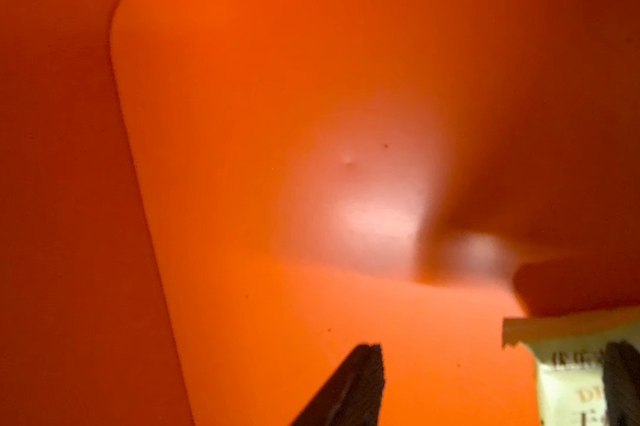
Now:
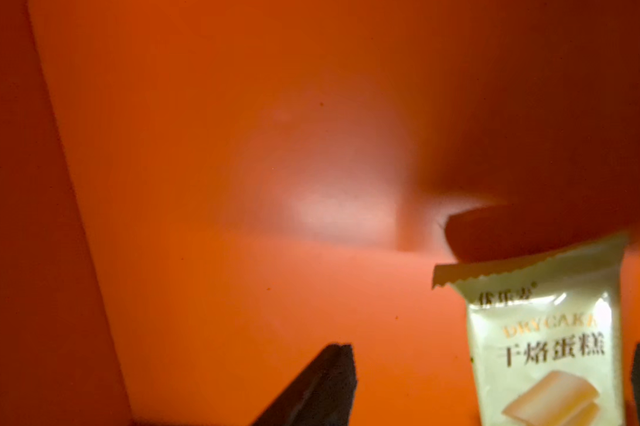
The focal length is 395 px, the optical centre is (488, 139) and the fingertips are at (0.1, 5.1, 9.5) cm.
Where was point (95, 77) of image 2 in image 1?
[167, 113]
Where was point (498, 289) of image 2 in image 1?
[573, 349]
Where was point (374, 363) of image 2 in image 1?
[432, 411]
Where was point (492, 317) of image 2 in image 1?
[566, 380]
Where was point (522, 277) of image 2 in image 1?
[599, 338]
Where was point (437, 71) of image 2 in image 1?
[500, 107]
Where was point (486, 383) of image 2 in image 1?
out of view
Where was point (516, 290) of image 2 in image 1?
[592, 352]
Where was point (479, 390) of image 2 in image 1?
out of view
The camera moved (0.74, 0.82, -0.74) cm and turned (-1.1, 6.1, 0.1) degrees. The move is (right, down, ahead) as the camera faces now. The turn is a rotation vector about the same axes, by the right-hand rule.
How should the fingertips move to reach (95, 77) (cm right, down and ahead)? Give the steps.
Same point in image 1: (167, 113)
Lens distortion: small
Without the rotation = (167, 113) rotated by (1.1, -6.1, -0.1) degrees = (90, 103)
Parallax in y = 103 - 77 = 26 px
Pixels from centre = 103 - 139 = -36 px
Depth = (focal length * move down - pixels from centre * move ahead) / parallax = (395 * 0.82 - (-36) * (-0.74)) / 26 = (323.9 - 26.64) / 26 = 297.26 / 26 = 11.4 cm
Right of the camera = (x - centre x) * depth / focal length = (95 - 488) * 11.4 / 395 = -11.3 cm
Down from the camera = (y - centre y) * depth / focal length = (77 - 139) * 11.4 / 395 = -1.8 cm
From the fingertips = (right, down, depth) - fingertips = (-11.3, -1.8, 11.4) - (0.1, 5.1, 9.5) = (-11.4, -6.9, 1.9) cm
Between the fingers? no
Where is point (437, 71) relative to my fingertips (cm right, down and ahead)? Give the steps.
Same point in image 1: (500, 107)
Lens distortion: small
Without the rotation = (500, 107) rotated by (1.1, -6.1, -0.1) degrees = (458, 99)
Parallax in y = 99 - 71 = 28 px
Pixels from centre = 99 - 139 = -40 px
Depth = (focal length * move down - pixels from centre * move ahead) / parallax = (395 * 0.82 - (-40) * (-0.74)) / 28 = (323.9 - 29.6) / 28 = 294.3 / 28 = 10.5 cm
Right of the camera = (x - centre x) * depth / focal length = (437 - 488) * 10.5 / 395 = -1.4 cm
Down from the camera = (y - centre y) * depth / focal length = (71 - 139) * 10.5 / 395 = -1.8 cm
From the fingertips = (right, down, depth) - fingertips = (-1.4, -1.8, 10.5) - (0.1, 5.1, 9.5) = (-1.5, -6.9, 1.0) cm
Between the fingers? no
